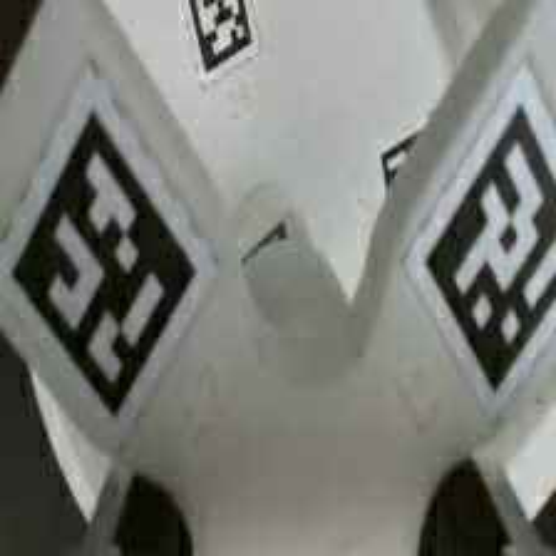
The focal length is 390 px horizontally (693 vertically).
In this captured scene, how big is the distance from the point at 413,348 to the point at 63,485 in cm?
18.4

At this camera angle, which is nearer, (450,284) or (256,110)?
(450,284)

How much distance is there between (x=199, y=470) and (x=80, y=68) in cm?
4.0

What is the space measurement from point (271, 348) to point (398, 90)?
0.121 m

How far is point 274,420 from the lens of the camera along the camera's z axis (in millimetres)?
66

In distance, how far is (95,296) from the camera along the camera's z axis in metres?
0.058

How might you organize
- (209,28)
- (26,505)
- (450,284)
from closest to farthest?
1. (450,284)
2. (209,28)
3. (26,505)

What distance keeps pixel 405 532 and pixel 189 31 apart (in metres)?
0.133

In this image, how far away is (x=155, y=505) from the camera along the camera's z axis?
67mm

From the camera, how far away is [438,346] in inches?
2.47

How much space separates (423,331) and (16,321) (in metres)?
0.061

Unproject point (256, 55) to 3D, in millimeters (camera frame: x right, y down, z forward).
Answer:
(-10, -50, 161)

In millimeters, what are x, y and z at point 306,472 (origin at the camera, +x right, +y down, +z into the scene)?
(4, 20, 68)

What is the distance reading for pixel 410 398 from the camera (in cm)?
6.5

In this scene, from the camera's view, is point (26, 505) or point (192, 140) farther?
point (26, 505)

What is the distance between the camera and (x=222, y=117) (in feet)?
0.539

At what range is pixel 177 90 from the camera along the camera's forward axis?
0.162 m

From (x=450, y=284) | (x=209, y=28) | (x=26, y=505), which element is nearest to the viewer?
(x=450, y=284)

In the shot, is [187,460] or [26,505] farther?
[26,505]

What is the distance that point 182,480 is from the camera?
0.068 m

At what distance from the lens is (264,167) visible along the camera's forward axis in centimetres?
16.9

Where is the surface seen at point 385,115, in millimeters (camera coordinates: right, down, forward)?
(44, -38, 167)
